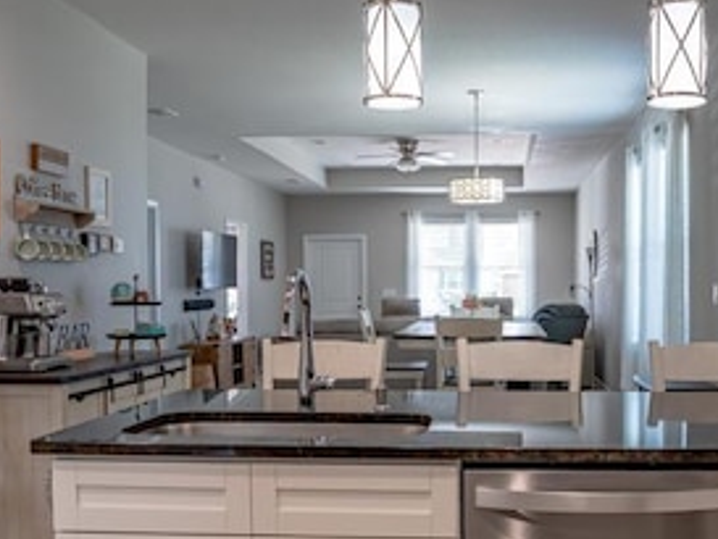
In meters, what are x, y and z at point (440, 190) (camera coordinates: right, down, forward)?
(1.24, -1.15, 13.52)

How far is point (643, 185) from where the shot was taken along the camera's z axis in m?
7.44

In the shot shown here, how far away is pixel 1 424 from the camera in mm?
3953

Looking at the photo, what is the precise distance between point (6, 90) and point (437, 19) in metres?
2.19

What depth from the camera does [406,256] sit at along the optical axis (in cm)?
1391

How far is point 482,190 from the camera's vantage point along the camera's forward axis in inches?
373

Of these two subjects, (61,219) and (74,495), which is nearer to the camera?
(74,495)

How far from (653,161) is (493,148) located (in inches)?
140

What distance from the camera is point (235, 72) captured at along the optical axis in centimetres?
640

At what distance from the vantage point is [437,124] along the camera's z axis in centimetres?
852

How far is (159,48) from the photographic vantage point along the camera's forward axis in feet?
19.2

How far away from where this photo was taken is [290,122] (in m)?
8.18

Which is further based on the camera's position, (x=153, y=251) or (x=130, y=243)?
(x=153, y=251)

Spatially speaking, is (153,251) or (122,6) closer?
(122,6)

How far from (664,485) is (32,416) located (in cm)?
288

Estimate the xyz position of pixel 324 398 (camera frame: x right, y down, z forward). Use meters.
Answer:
(-0.09, 0.39, 2.76)

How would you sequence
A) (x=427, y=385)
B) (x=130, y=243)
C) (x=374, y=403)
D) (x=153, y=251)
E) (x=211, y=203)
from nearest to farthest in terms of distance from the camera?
1. (x=374, y=403)
2. (x=130, y=243)
3. (x=427, y=385)
4. (x=153, y=251)
5. (x=211, y=203)

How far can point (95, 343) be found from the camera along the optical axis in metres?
5.28

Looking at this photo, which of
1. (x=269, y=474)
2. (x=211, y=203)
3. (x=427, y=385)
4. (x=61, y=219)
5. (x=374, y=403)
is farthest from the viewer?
(x=211, y=203)

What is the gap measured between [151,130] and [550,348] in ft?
21.0

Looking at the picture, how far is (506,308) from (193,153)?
16.1 feet

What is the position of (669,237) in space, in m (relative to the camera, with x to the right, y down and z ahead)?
(2.23, -0.23, 6.31)

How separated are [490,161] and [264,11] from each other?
22.2ft
